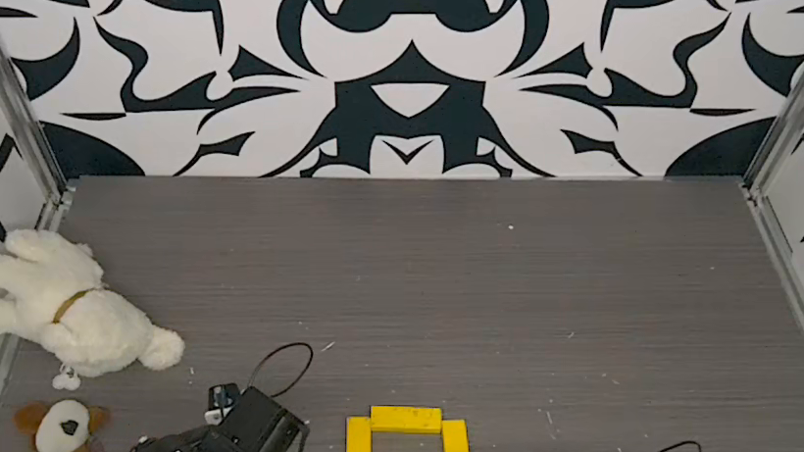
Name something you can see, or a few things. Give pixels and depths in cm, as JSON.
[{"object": "white plush teddy bear", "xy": [45, 285], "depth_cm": 96.9}, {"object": "small brown white plush toy", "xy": [63, 430], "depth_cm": 91.9}]
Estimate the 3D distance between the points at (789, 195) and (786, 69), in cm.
22.0
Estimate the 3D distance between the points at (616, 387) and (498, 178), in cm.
43.1
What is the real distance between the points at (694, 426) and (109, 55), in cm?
95.6
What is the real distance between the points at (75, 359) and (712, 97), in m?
0.996
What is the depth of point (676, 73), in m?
1.124
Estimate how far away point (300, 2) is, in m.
1.021
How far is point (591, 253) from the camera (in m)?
1.190
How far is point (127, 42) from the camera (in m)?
1.062
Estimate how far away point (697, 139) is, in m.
1.218
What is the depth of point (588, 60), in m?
1.106
